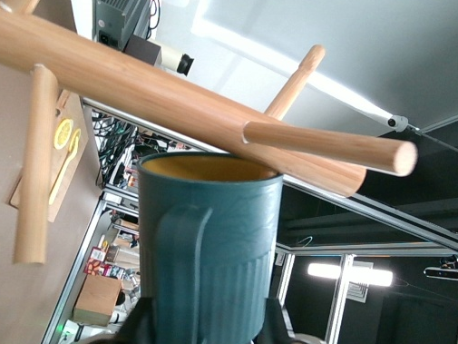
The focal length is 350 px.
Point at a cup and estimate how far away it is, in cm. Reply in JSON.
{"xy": [209, 205], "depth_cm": 13.7}
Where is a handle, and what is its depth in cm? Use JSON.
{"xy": [181, 226], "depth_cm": 13.4}
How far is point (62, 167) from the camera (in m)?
0.757
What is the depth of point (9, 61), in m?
0.144
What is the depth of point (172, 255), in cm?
13.4
